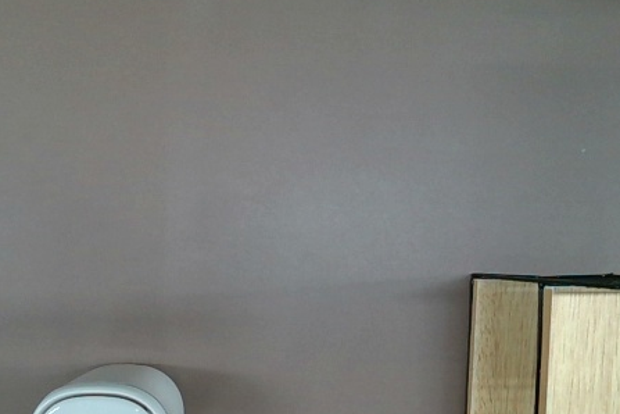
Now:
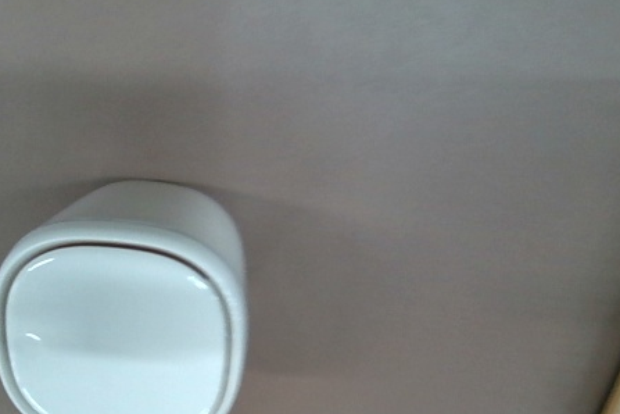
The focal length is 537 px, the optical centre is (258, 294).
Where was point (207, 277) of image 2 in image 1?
[147, 409]
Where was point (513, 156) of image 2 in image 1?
[346, 328]
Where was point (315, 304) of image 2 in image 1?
out of view
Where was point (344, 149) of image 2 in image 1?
[241, 334]
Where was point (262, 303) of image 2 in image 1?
out of view
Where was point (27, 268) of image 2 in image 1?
out of view
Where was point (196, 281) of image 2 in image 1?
[140, 411]
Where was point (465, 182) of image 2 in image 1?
[320, 347]
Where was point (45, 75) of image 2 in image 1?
[60, 308]
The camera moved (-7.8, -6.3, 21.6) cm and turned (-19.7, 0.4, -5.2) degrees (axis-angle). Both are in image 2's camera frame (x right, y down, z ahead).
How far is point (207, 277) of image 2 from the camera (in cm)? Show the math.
Match in image 1: (147, 409)
Lens distortion: small
With the camera's turn undone = (147, 409) rotated by (19.7, -0.4, 5.2) degrees = (143, 212)
Parallax in y = 212 - 277 = -65 px
Pixels from centre = 212 - 294 = -82 px
Depth = (focal length * move down - pixels from centre * move ahead) / parallax = (537 * (-6.3) - (-82) * 21.6) / (-65) = (-3383.1 - (-1771.2)) / (-65) = -1611.9 / (-65) = 24.8 cm
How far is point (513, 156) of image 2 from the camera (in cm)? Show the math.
Match in image 1: (346, 328)
Lens distortion: small
With the camera's turn undone = (346, 328) rotated by (19.7, -0.4, 5.2) degrees = (350, 148)
Parallax in x = 350 - 513 = -163 px
Pixels from centre = 350 - 258 = 92 px
Depth = (focal length * move right - pixels from centre * move ahead) / parallax = (537 * (-7.8) - 92 * 21.6) / (-163) = (-4188.6 - 1987.2) / (-163) = -6175.8 / (-163) = 37.9 cm
